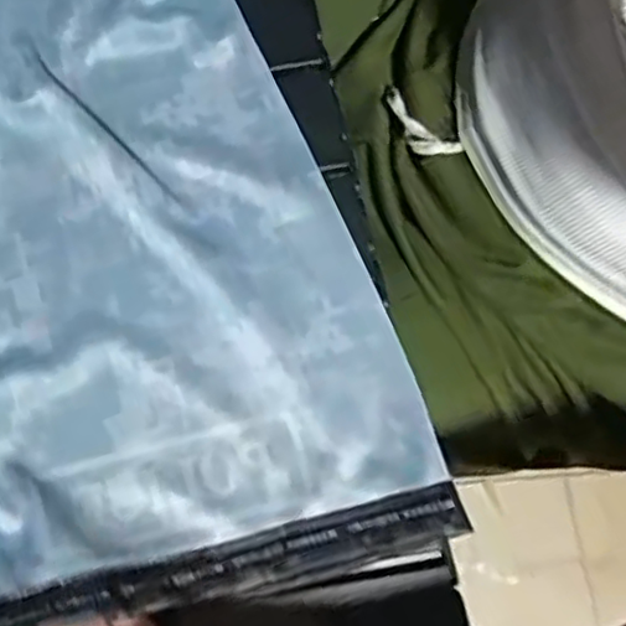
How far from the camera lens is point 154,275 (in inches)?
13.90

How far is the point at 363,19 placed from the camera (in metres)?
0.468

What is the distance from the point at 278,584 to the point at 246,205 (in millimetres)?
165

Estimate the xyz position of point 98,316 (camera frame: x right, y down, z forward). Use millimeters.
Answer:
(-102, 2, 345)

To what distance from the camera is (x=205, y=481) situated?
34.4 centimetres

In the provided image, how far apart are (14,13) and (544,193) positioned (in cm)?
28.2

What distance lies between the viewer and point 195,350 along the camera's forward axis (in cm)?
34.9

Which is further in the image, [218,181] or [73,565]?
[218,181]

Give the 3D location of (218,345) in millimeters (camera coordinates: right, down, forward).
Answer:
(-45, 14, 351)

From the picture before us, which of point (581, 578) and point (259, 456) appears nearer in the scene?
point (259, 456)

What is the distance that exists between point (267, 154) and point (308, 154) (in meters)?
0.020

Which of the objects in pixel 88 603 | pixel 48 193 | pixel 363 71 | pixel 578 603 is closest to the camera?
pixel 88 603

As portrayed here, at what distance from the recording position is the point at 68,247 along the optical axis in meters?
0.347

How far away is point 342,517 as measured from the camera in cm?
34.5

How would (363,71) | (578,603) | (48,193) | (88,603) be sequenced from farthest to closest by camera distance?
(578,603) → (363,71) → (48,193) → (88,603)

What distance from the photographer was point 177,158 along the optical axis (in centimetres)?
35.8

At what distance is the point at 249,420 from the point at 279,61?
18.1cm

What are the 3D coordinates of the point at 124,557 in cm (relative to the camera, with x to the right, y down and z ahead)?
(-8.2, 10.2, 33.0)

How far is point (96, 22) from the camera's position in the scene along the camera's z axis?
35.8 cm

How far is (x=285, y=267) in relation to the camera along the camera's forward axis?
35.8 centimetres

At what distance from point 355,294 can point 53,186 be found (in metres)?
0.155

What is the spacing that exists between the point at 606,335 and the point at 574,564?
1.481 feet

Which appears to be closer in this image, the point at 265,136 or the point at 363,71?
the point at 265,136
